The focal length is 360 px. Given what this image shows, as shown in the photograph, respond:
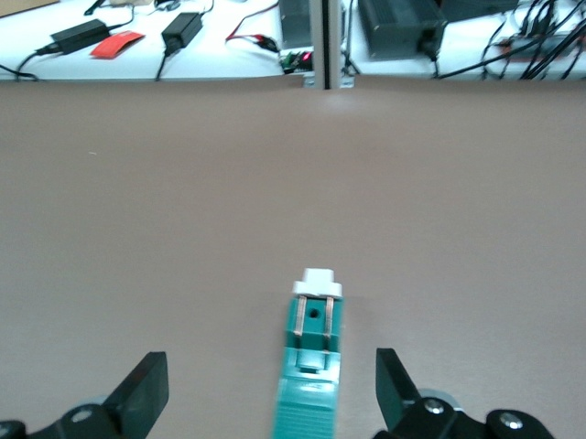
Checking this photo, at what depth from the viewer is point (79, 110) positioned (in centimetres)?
57.7

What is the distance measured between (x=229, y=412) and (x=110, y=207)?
287 mm

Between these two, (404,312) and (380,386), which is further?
(404,312)

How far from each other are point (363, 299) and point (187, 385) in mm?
169

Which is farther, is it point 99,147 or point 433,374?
point 99,147

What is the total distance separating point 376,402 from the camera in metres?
0.270

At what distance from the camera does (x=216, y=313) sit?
33.0cm

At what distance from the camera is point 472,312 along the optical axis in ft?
1.012

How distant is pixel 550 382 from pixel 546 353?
2.3 cm

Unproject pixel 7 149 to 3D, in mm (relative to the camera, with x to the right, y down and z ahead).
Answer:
(-430, -110, 525)

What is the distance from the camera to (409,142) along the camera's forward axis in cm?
45.5

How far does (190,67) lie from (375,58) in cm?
32.9

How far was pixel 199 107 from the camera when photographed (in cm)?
54.8

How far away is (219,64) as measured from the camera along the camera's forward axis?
2.090 ft

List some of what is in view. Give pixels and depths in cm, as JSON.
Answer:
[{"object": "load switch", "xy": [311, 365], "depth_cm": 26.0}]

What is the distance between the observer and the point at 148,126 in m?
0.528

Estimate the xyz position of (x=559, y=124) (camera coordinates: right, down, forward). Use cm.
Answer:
(34.0, -12.7, 45.3)

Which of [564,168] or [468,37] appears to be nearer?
[564,168]
